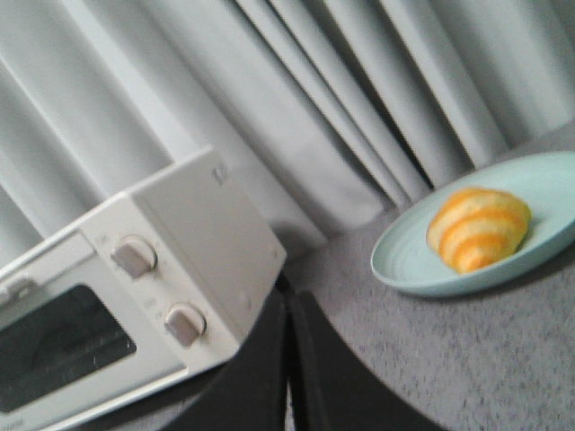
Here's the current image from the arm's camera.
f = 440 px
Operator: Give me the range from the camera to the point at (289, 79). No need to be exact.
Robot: 59 centimeters
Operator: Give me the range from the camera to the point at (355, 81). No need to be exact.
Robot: 58 centimeters
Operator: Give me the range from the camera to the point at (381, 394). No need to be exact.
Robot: 7 centimeters
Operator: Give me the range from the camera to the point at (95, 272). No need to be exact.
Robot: 41 centimeters
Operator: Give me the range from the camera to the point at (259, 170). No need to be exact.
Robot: 64 centimeters
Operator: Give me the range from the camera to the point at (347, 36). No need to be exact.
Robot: 56 centimeters
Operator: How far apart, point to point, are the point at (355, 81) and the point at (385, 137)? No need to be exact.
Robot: 8 centimeters
